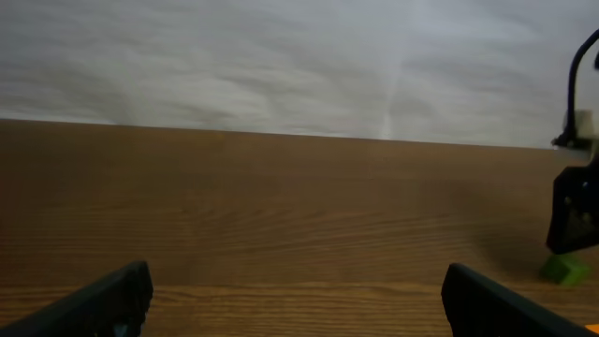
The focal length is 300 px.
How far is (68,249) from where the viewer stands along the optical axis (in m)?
0.325

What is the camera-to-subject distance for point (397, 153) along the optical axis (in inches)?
24.24

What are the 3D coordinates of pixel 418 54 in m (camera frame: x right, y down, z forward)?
(0.247, -0.225, 0.592)

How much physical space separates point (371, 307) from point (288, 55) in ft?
1.502

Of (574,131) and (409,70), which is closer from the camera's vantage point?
(574,131)

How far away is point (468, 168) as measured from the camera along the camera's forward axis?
23.28 inches

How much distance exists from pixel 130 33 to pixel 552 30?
0.798 metres

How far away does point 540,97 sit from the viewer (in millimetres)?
655

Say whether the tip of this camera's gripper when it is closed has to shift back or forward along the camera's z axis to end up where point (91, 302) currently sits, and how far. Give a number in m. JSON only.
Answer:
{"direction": "back", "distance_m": 0.022}

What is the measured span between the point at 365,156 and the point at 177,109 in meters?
0.389

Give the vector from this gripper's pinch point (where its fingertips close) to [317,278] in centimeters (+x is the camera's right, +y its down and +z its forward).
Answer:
(2.6, 8.0, 22.4)

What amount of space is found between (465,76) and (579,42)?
227mm

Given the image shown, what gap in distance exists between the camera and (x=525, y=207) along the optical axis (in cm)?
48.3

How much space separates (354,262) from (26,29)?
659 millimetres

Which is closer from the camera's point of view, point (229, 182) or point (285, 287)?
point (285, 287)

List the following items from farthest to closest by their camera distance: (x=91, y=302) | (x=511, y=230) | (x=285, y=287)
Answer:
1. (x=511, y=230)
2. (x=285, y=287)
3. (x=91, y=302)

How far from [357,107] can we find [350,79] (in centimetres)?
6.2

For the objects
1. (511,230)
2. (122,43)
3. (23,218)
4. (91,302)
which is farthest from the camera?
(122,43)

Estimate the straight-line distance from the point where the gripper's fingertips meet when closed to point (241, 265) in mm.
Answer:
247

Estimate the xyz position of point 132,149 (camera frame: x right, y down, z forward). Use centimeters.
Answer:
(-28.4, -3.5, 53.6)

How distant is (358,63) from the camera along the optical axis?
0.593 meters

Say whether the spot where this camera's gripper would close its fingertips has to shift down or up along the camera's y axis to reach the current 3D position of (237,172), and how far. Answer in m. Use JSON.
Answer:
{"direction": "up", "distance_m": 0.030}

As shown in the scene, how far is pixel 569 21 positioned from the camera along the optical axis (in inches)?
22.86

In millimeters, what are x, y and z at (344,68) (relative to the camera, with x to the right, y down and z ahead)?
(103, -197, 596)

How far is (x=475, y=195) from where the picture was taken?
1.647 feet

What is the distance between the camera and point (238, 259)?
0.333 meters

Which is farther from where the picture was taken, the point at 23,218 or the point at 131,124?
the point at 131,124
